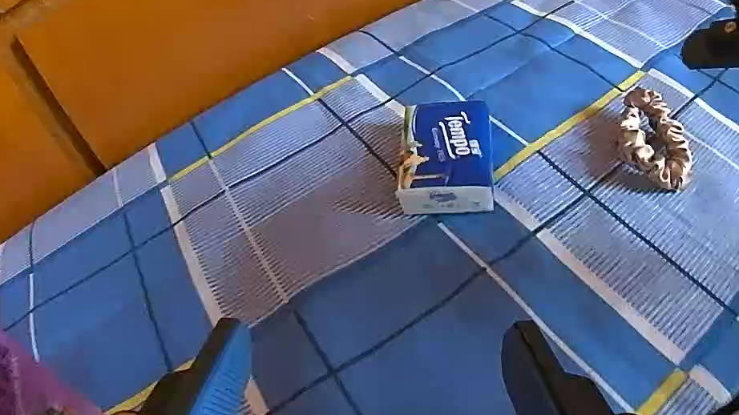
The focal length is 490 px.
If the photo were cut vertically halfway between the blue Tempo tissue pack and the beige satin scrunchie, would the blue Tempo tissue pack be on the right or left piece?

Left.

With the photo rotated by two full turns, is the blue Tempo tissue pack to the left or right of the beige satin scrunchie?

Left.

